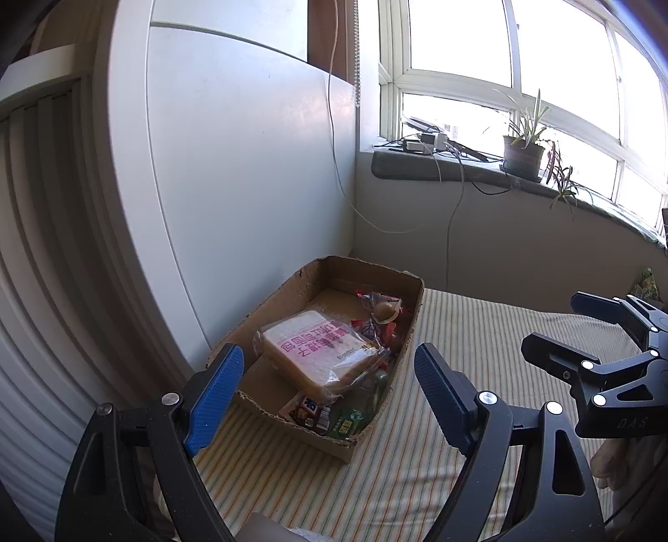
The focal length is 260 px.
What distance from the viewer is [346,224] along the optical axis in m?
0.711

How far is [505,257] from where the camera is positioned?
0.642m

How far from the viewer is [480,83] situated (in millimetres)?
892

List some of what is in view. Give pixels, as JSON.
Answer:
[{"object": "snack packet", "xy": [645, 284]}, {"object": "shallow cardboard box", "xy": [411, 300]}]

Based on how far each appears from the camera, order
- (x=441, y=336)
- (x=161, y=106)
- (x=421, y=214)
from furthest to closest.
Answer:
(x=421, y=214) → (x=441, y=336) → (x=161, y=106)

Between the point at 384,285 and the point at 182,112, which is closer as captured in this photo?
the point at 182,112

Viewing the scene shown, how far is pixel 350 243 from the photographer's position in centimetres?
79.3

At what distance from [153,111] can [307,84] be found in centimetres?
30.7

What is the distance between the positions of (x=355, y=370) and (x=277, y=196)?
0.864ft

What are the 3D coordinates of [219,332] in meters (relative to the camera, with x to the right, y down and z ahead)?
(-0.135, 0.067, 0.291)

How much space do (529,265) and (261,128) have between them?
0.801m

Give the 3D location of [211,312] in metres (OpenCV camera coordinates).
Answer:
(-0.135, 0.040, 0.272)

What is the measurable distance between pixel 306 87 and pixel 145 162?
1.067 feet

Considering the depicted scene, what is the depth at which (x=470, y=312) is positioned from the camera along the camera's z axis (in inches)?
14.72

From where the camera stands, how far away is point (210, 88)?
0.184 meters

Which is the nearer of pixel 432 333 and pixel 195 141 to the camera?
pixel 195 141

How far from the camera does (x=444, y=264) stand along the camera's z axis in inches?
28.94

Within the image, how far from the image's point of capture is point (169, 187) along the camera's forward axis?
0.601 feet
